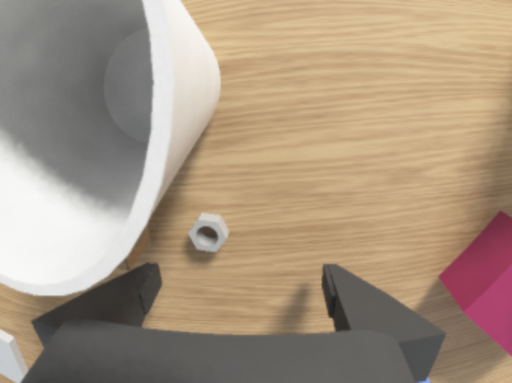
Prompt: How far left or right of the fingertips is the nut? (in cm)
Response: 1.7 to the left

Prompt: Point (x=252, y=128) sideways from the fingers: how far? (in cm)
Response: 0.6 to the right

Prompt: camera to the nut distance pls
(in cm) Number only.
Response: 15.2

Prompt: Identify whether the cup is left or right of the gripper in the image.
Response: left

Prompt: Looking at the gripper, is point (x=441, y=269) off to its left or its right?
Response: right

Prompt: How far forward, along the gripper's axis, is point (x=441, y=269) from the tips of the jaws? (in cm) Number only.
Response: 0.8

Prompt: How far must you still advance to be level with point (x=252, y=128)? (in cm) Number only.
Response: 1.5

